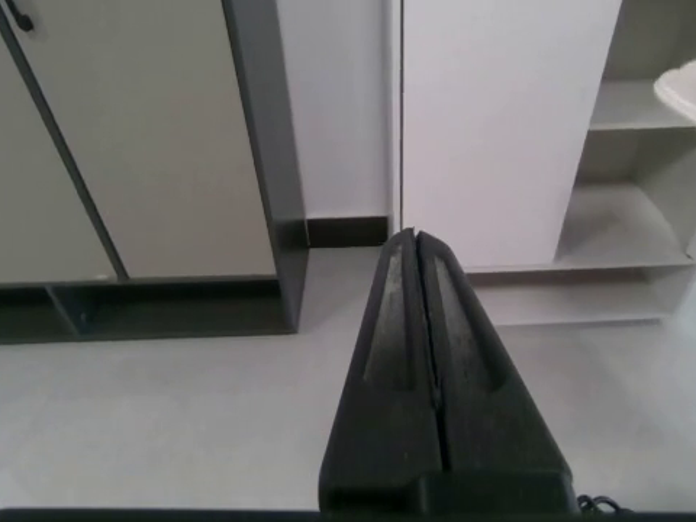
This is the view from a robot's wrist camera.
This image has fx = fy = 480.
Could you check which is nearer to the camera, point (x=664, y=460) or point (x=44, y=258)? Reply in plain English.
Closer: point (x=664, y=460)
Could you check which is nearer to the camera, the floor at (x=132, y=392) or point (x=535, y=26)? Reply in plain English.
Closer: point (x=535, y=26)
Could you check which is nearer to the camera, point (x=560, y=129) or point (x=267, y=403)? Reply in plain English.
Closer: point (x=560, y=129)
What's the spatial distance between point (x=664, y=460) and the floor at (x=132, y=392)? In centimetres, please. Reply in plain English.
Just about 79.7 centimetres.
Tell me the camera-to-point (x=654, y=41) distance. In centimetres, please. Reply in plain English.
That's 76.1 centimetres.
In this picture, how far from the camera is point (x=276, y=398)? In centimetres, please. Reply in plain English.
About 74.3 centimetres from the camera.
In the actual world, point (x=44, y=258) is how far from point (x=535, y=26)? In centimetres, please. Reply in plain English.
roughly 75.8 centimetres
